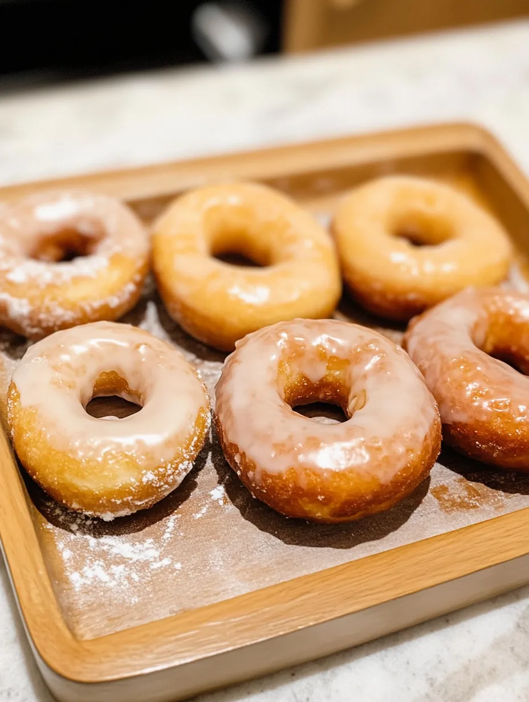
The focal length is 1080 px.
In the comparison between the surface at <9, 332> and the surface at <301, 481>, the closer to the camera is the surface at <301, 481>.
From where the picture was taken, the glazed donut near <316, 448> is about forty-one centimetres away.
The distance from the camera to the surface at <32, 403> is forty-two centimetres.
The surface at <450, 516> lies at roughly forty-three centimetres from the camera.
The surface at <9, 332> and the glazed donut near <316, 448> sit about sixteen centimetres from each other.
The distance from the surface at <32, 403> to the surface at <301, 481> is eleven centimetres.
